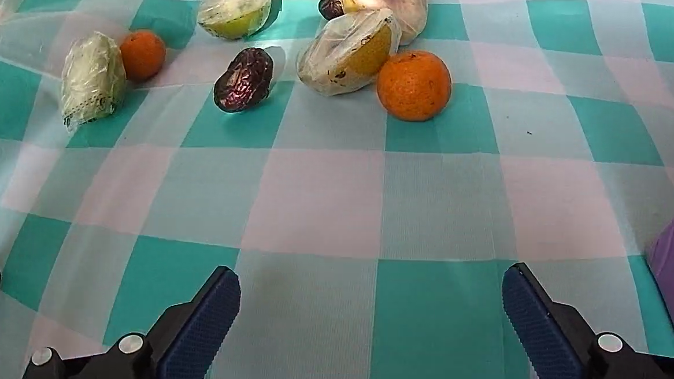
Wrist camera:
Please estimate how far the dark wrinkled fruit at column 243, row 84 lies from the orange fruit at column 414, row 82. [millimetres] 89 mm
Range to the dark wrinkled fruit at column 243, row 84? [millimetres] 177 mm
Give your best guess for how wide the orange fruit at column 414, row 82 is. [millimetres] 37 mm
